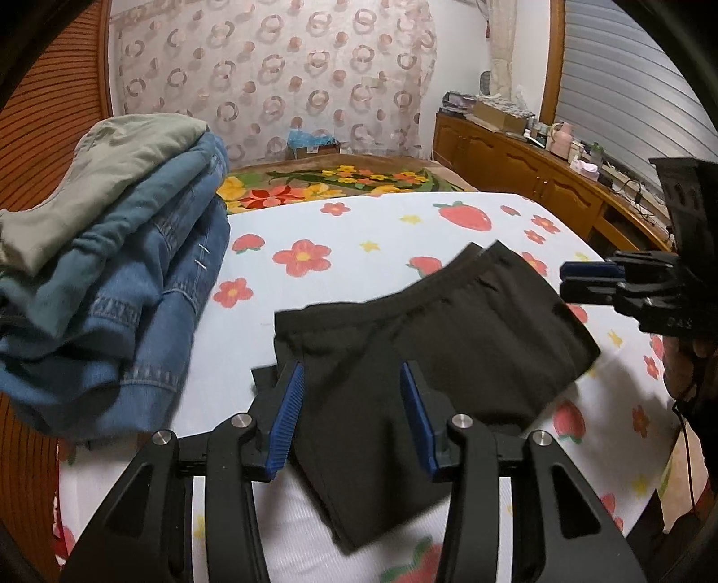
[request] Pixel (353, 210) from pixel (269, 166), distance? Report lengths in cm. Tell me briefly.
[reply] Somewhere around 96.4 centimeters.
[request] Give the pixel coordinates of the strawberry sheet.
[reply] (382, 224)
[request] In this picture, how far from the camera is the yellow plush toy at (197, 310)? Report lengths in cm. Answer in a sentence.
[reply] I can't spot any yellow plush toy.
